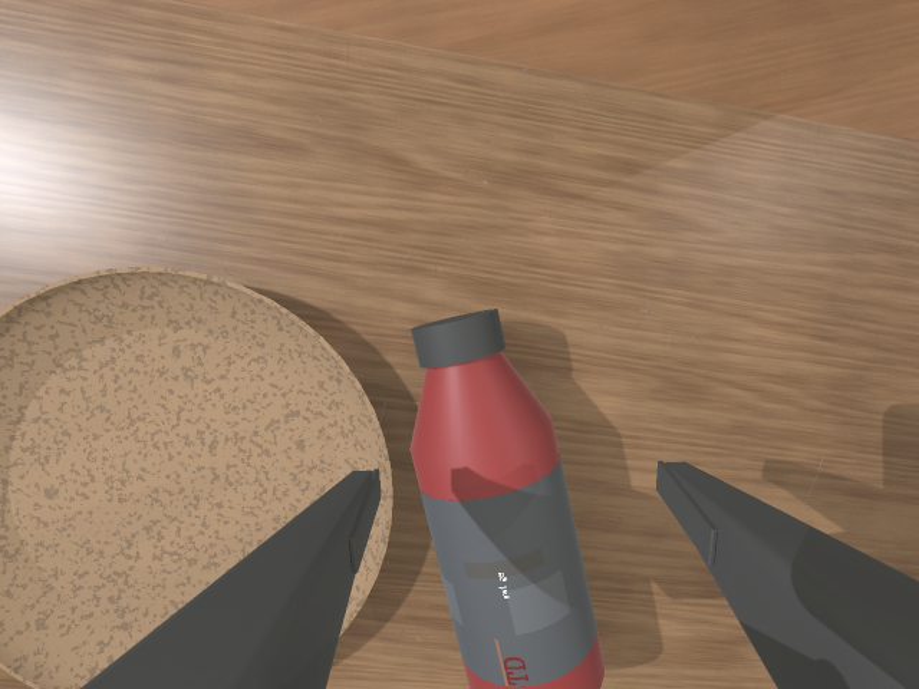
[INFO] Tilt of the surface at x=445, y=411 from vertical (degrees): 50
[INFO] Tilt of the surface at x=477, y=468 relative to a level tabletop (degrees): 11
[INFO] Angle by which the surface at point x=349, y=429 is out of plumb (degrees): 60
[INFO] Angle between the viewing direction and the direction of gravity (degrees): 7
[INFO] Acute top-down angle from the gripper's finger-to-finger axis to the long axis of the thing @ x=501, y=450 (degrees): 79
